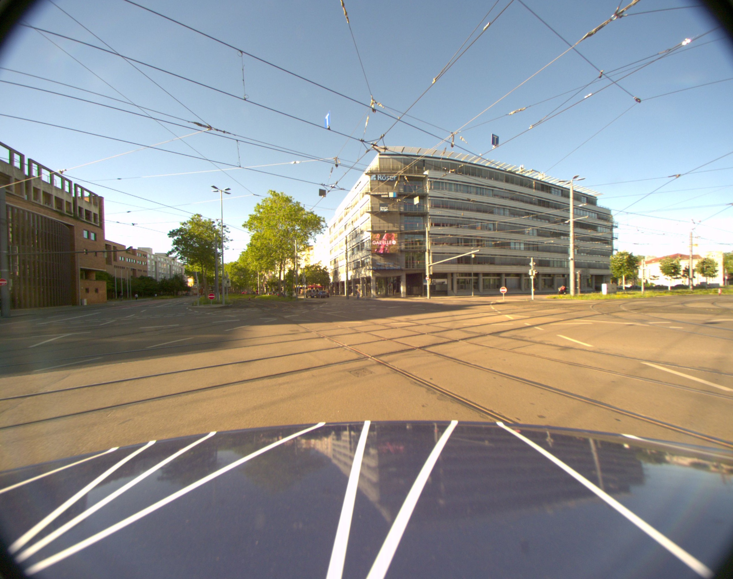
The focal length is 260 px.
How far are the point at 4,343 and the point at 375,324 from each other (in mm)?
13996

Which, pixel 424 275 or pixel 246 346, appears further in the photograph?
pixel 424 275

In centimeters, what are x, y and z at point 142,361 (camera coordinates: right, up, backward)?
(-570, -176, -651)

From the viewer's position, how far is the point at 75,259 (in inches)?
1632

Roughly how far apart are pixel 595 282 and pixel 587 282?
15.0 metres

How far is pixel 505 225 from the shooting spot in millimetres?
50239

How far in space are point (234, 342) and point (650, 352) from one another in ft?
39.5

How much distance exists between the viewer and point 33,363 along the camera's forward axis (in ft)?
21.4

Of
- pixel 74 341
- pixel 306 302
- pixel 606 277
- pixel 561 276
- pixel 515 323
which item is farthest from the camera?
pixel 606 277

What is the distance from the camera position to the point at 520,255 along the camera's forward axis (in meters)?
52.1

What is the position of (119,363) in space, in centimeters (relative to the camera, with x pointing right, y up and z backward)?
(-615, -177, -637)

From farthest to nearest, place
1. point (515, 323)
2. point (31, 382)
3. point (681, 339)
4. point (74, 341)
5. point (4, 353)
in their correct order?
point (515, 323), point (74, 341), point (681, 339), point (4, 353), point (31, 382)

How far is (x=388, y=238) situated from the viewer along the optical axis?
43.3 m

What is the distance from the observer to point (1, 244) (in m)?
27.4

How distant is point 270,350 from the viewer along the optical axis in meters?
7.41

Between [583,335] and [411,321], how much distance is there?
7317 millimetres

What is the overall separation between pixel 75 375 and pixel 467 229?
49661 millimetres

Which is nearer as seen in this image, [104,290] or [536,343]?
[536,343]

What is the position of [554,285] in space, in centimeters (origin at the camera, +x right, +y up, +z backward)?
(4301, 156, -5951)

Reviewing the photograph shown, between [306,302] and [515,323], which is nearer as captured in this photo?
[515,323]

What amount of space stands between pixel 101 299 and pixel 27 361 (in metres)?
56.3

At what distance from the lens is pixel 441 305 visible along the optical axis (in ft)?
84.0

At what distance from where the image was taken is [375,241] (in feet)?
144
